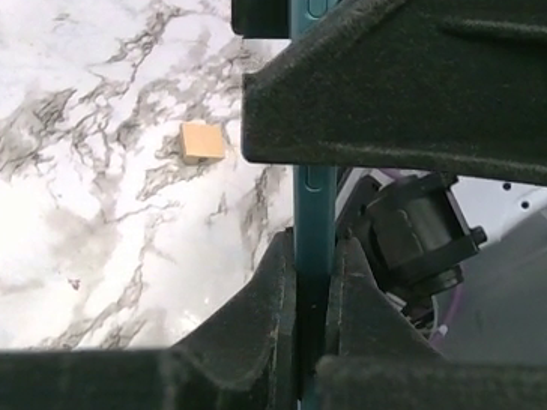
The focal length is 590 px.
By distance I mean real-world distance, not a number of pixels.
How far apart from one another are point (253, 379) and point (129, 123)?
44.6 centimetres

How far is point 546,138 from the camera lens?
9.1cm

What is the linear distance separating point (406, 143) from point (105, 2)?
48.9cm

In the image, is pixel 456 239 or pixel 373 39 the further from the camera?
pixel 456 239

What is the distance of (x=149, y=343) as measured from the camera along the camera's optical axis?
42.8 cm

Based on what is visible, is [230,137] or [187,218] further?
[230,137]

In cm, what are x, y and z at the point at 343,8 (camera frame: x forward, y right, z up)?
(8.4, 1.0, 2.9)

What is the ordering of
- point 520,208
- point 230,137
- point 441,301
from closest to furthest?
point 520,208 → point 230,137 → point 441,301

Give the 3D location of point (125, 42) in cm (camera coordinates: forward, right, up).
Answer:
(51.4, -12.5, 13.9)

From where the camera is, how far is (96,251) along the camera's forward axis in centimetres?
43.5

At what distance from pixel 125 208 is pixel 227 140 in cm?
11.6

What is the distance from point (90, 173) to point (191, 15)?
0.199m

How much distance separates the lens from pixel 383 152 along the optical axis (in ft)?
0.296

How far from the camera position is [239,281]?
482 millimetres

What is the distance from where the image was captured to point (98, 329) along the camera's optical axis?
0.416 meters

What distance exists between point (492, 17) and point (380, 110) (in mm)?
21

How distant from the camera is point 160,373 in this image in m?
0.038

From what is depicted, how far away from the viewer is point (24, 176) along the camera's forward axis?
43.0 centimetres

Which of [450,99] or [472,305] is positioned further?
[472,305]

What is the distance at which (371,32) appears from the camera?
8.2 cm

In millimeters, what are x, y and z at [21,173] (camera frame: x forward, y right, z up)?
(429, -173, 23)

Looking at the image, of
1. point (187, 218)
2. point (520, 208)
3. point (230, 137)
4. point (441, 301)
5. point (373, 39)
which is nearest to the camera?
point (373, 39)
